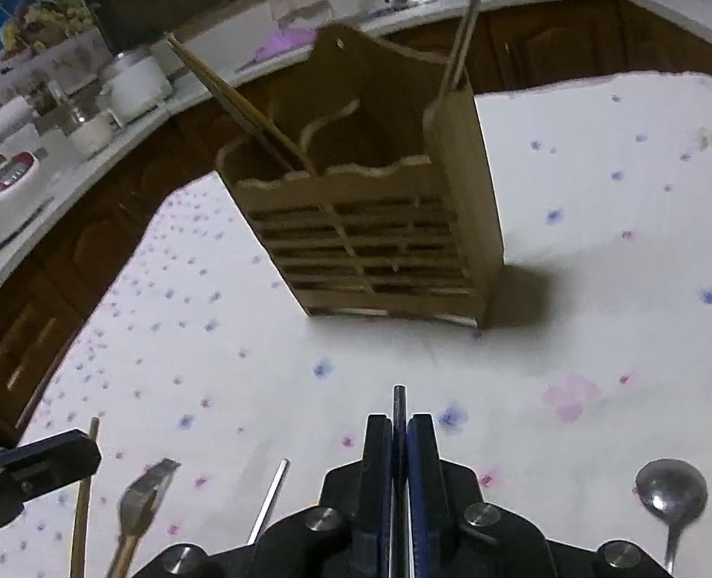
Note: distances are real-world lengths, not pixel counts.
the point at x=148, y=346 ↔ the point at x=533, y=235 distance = 0.35 m
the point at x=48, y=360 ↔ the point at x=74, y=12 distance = 1.81 m
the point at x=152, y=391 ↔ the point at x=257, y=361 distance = 0.11 m
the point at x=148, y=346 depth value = 0.40 m
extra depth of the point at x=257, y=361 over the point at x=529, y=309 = 0.06 m
